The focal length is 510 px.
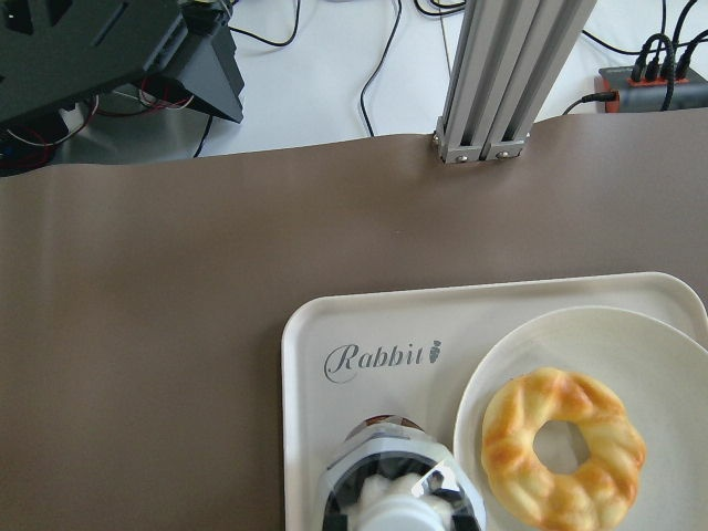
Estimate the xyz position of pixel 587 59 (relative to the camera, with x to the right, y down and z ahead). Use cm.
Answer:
(25.4, -22.4, 55.7)

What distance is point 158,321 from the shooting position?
15.50 inches

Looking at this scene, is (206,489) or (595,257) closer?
(206,489)

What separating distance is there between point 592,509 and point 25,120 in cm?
51.7

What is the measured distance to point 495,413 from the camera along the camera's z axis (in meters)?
0.337

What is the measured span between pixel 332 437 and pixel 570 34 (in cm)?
29.7

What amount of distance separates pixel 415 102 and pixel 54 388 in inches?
17.11

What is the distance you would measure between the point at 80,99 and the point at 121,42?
6.2cm

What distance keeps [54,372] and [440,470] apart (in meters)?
0.316

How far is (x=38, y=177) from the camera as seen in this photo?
1.416ft

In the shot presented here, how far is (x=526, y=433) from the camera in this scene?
330 mm

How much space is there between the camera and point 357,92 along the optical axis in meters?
0.567

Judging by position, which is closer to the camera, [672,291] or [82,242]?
[672,291]

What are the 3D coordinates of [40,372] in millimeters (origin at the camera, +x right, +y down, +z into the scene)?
(-239, 82, 387)

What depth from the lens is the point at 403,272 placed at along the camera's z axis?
1.293 feet

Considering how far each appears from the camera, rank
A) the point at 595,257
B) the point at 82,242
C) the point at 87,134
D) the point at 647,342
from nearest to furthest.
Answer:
the point at 647,342 → the point at 595,257 → the point at 82,242 → the point at 87,134

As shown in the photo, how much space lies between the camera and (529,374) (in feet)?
1.135

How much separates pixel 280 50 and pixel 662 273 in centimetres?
45.4

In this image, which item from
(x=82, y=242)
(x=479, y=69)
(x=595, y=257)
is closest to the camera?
(x=479, y=69)

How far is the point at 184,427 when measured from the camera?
14.60 inches

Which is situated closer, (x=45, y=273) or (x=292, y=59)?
(x=45, y=273)

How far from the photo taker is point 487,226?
401 millimetres

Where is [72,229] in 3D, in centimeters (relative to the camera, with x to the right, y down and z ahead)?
(-23.1, -2.8, 41.8)
